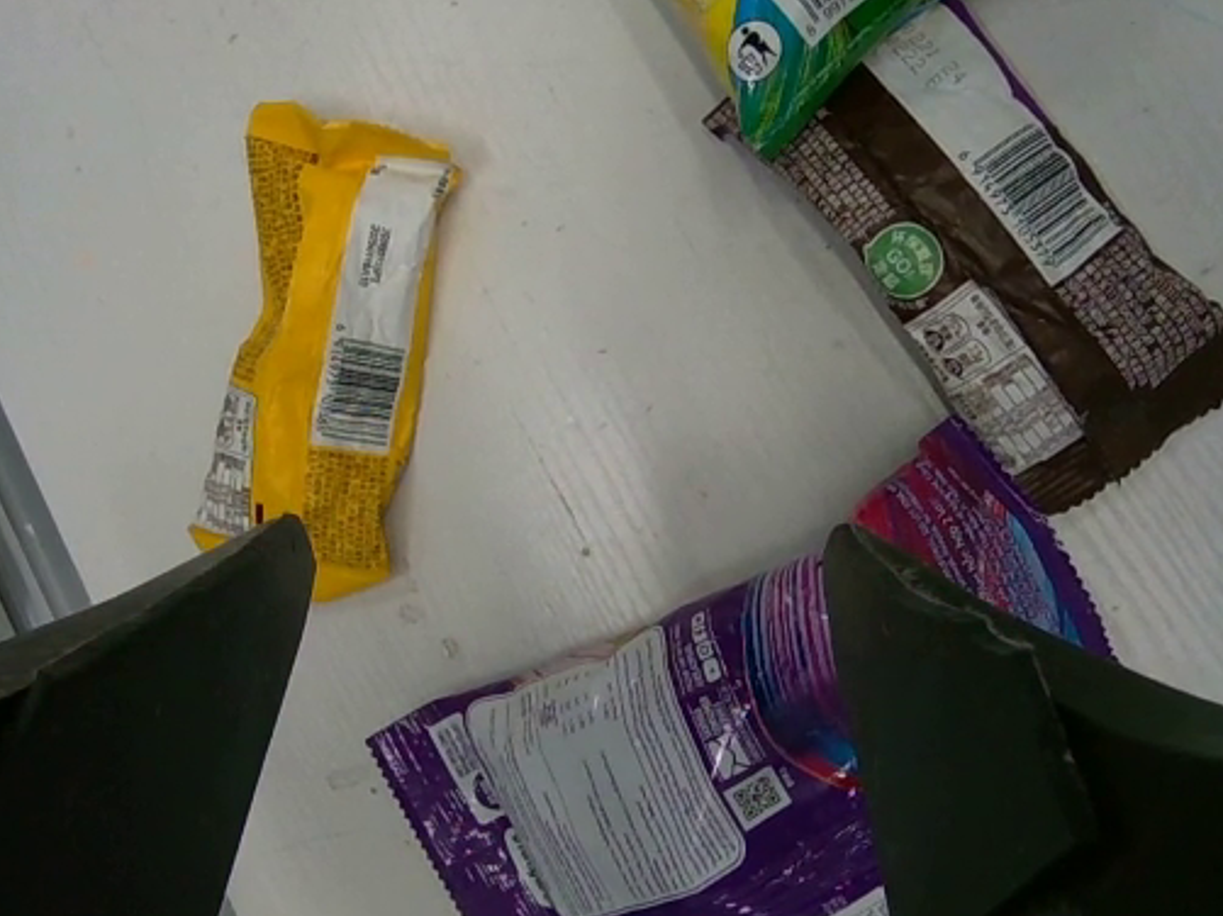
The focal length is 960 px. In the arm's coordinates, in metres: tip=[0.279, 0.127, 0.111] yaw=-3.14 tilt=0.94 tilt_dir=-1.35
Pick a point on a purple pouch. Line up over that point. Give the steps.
Purple pouch: pixel (639, 822)
Going straight down, the gripper lands at: (685, 514)
Gap right in the image: about -0.003 m
Gap up in the image: about -0.067 m
Image right, in the arm's axes = (cos(yaw), sin(yaw)) = (cos(-3.14), sin(-3.14)) = (-1.000, -0.002)
Image up, in the arm's axes = (-sin(yaw), cos(yaw)) = (0.002, -1.000)
Move = gap right * image right + gap up * image up = -0.003 * (-1.000, -0.002) + (-0.067) * (0.002, -1.000) = (0.003, 0.067) m
New position = tip + move = (0.279, 0.127) + (0.003, 0.067) = (0.282, 0.194) m
Distance to move = sqrt(0.003^2 + 0.067^2) = 0.067 m
Already lined up (within 0.02 m)? 0.067 >= 0.02, so no
